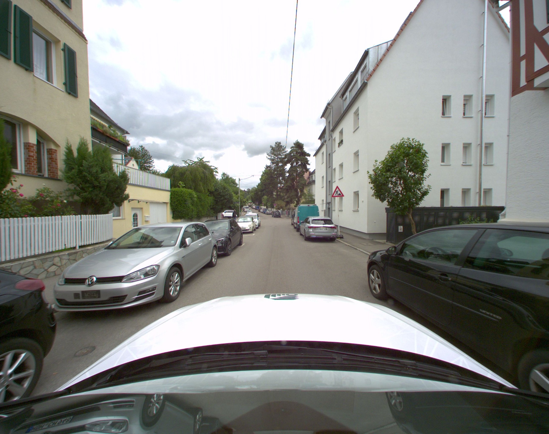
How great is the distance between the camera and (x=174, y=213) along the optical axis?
15.6 m

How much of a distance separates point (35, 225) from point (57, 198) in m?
2.06

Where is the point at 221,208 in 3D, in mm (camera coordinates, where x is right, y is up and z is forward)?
(-7018, 905, 25485)

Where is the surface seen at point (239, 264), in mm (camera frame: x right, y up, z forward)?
(-1268, -1558, 6665)

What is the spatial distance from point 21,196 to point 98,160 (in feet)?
8.18

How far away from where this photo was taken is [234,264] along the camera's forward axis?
651 centimetres

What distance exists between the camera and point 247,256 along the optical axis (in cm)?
785

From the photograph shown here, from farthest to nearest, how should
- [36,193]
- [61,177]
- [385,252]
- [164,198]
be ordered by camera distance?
[164,198], [61,177], [36,193], [385,252]

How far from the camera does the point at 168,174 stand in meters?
18.4

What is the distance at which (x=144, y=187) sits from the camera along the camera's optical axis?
12.2 m

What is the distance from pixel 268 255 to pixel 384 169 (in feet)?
21.2

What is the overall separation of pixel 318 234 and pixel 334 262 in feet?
16.5

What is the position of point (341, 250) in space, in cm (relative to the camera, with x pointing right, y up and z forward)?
(280, -152, 912)

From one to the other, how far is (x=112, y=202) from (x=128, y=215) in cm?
350

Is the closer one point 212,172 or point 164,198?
point 164,198

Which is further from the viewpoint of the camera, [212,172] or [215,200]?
[215,200]

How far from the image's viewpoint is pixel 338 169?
718 inches

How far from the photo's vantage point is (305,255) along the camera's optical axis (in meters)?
7.78

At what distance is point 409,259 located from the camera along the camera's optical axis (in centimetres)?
298

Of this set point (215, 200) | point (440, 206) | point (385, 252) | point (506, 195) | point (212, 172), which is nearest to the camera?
point (385, 252)

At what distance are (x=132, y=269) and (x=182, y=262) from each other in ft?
3.39

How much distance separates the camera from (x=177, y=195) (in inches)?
610

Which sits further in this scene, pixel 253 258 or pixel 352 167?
pixel 352 167
